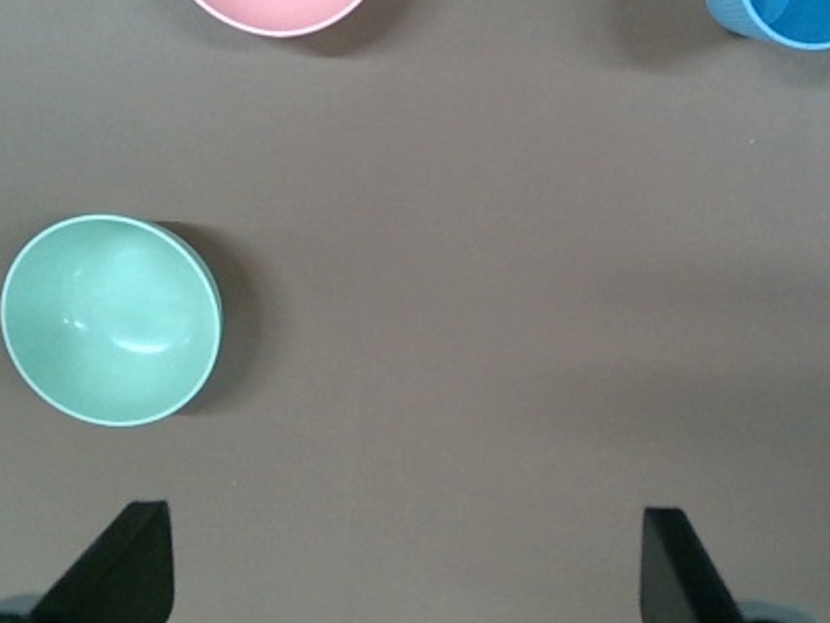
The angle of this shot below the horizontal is 73°.
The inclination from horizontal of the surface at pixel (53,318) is 59°.
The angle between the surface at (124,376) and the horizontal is 52°.
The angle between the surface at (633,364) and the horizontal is 0°.
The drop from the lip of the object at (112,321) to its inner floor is 4.6 centimetres.
